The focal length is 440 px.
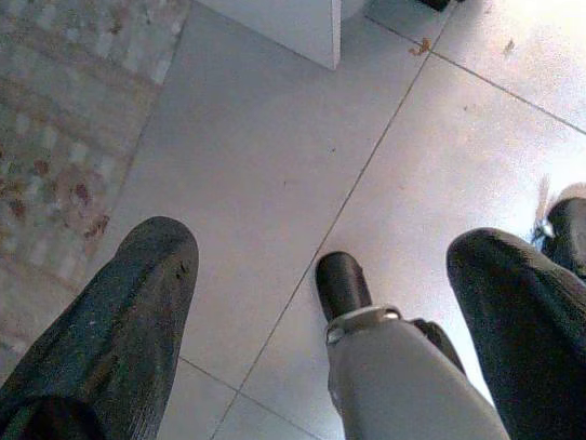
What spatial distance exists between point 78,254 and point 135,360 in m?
0.71

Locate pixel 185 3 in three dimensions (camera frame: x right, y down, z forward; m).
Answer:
(-0.155, -0.312, 0.635)

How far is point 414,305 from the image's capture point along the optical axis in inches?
25.28

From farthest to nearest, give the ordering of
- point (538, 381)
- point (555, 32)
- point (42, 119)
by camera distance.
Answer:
1. point (42, 119)
2. point (555, 32)
3. point (538, 381)

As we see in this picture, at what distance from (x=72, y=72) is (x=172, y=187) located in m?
0.23

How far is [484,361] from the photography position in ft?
0.29

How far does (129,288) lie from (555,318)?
0.219ft

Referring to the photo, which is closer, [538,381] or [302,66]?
[538,381]

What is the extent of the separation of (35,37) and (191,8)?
0.823 feet

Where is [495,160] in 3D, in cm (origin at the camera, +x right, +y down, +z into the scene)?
(28.1, -8.3, 60.7)

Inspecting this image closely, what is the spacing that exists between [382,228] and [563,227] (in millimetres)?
245

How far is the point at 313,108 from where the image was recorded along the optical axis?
2.055 feet

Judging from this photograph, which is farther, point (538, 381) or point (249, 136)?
point (249, 136)

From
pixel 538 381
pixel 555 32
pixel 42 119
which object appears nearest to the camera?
pixel 538 381

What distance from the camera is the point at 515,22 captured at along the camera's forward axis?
58.7 centimetres

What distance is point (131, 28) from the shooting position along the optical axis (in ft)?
2.13

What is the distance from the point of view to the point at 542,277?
0.240ft

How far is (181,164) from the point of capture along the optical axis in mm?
662

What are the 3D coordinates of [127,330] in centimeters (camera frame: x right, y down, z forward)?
(-2.4, 1.6, 6.4)

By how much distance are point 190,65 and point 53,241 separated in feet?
1.16

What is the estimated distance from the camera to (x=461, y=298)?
101 millimetres

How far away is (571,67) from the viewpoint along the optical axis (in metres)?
0.58
